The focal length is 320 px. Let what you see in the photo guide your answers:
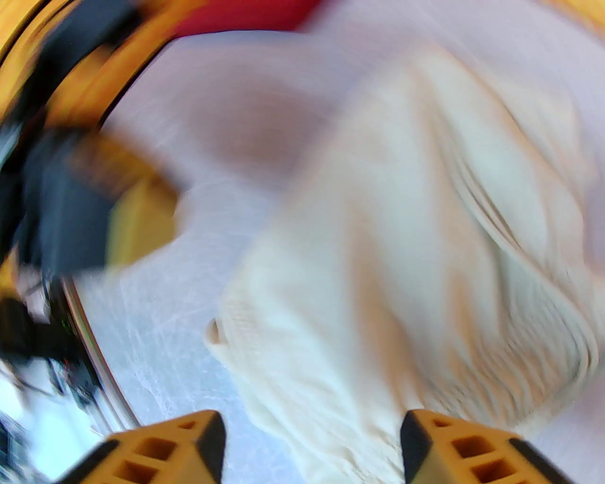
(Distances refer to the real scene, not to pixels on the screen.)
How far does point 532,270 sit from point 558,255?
2.6cm

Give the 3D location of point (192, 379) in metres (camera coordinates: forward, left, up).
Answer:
(0.240, 0.094, -0.101)

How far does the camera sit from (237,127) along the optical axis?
290mm

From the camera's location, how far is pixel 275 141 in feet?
0.879

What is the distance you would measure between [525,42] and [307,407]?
0.401 m

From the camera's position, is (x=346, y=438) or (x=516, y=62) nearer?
(x=346, y=438)

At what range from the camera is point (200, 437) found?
0.222 feet

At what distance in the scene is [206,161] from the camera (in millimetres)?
293

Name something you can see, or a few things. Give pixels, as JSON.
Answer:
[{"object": "cloth", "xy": [401, 264]}]

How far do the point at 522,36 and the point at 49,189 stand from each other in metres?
0.417

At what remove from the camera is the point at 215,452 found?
0.077 m

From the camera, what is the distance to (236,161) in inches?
10.95

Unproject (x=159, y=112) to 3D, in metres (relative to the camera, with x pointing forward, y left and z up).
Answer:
(0.354, 0.192, 0.194)

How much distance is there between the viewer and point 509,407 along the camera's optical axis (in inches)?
5.90

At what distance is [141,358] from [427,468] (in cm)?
28.0

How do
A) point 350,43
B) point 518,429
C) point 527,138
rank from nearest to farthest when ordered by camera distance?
1. point 518,429
2. point 527,138
3. point 350,43

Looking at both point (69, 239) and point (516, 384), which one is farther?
point (516, 384)

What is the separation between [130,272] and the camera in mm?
296
